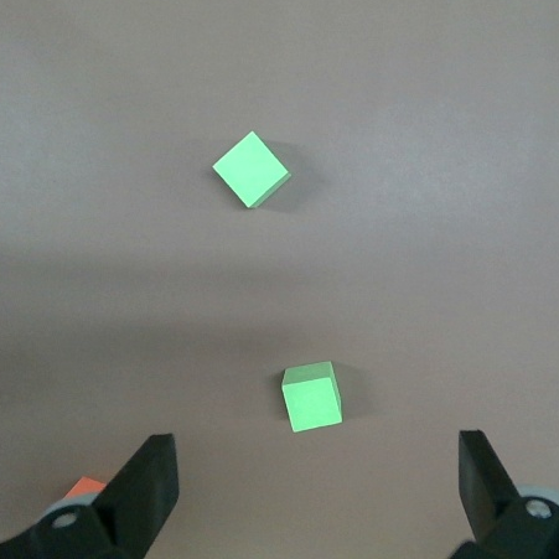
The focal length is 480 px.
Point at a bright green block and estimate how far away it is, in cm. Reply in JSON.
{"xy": [250, 167], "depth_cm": 52.7}
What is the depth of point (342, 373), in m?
0.625
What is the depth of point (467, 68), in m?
0.582
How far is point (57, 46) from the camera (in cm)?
56.7
